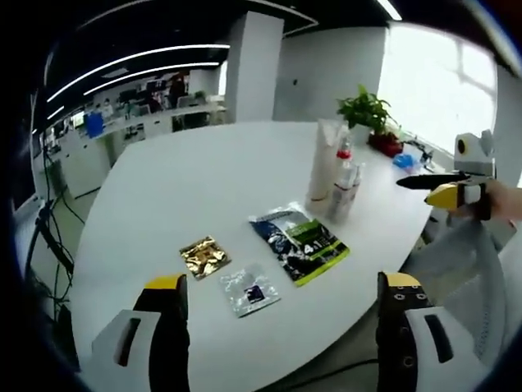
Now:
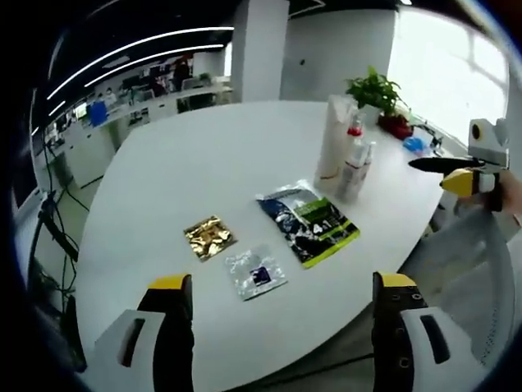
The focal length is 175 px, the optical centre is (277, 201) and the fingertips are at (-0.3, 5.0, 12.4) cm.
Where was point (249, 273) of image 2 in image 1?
[243, 292]
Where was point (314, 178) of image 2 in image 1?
[305, 200]
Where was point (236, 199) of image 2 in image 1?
[230, 220]
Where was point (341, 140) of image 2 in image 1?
[331, 163]
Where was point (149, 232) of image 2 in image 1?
[145, 249]
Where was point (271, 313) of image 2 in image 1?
[265, 329]
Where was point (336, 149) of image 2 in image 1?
[325, 173]
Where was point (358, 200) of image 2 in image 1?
[348, 220]
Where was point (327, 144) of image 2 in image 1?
[317, 167]
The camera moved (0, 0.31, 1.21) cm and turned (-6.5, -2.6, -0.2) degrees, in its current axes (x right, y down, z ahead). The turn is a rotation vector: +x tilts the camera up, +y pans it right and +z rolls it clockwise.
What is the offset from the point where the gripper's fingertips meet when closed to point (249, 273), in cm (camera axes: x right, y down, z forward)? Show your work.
Same point in image 1: (243, 292)
Lens distortion: too large to triangulate
Depth by eye ≈ 20.5 cm
Right of the camera ≈ -3.6 cm
Down from the camera ≈ 9.1 cm
From the fingertips = (right, down, depth) - fingertips = (-3.6, 9.1, 20.5) - (-0.3, 5.0, 12.4) = (-3.3, 4.1, 8.1) cm
Between the fingers? no
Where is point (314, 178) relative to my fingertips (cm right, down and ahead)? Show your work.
Same point in image 1: (305, 200)
Lens distortion: small
Without the rotation = (305, 200) rotated by (6.5, 2.6, 0.2) degrees = (313, 180)
Disparity in y = 180 - 178 = 2 px, too small to triangulate
Depth by eye ≈ 33.6 cm
Right of the camera = (x - centre x) × depth / focal length = (314 - 277) × 33.6 / 175 = 7.1 cm
Down from the camera = (y - centre y) × depth / focal length = (178 - 201) × 33.6 / 175 = -4.4 cm
From the fingertips = (right, down, depth) - fingertips = (7.1, -4.4, 33.6) - (-0.3, 5.0, 12.4) = (7.4, -9.4, 21.2) cm
Between the fingers? no
